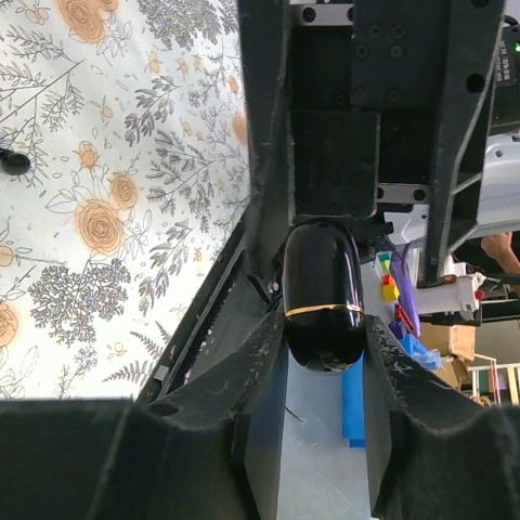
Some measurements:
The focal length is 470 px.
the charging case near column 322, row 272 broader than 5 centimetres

no

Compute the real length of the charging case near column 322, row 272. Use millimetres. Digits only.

41

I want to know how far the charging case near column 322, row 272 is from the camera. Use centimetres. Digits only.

12.4

